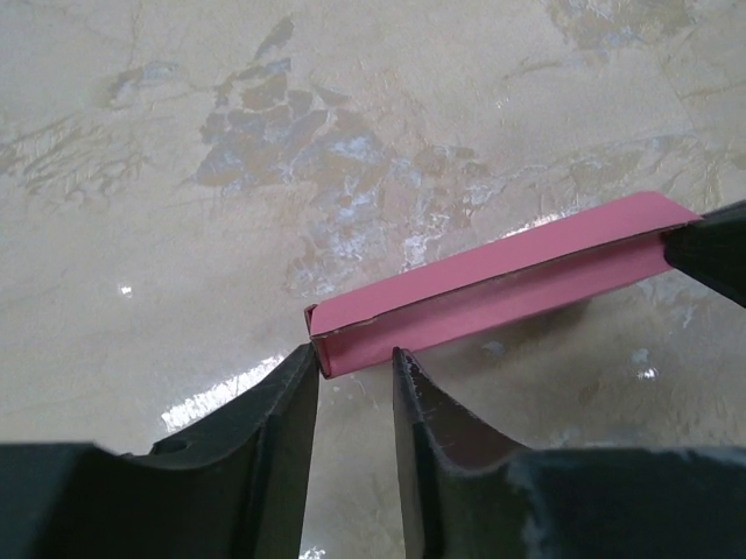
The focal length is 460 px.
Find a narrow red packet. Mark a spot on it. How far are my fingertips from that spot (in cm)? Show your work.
Where the fingertips would meet: pixel (355, 358), depth ~ 14.8 cm
Narrow red packet: pixel (591, 253), depth ~ 14.9 cm
Ahead = object depth - fingertip depth = 14.9 - 14.8 = 0.1 cm
Right of the fingertips ~ 7.8 cm
Down from the fingertips ~ -3.4 cm
Distance = sqrt(ahead**2 + right**2 + down**2) = sqrt(0.1**2 + 7.8**2 + (-3.4)**2) = 8.5 cm
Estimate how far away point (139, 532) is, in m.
0.04
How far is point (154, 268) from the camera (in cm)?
24.5
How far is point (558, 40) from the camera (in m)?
0.26
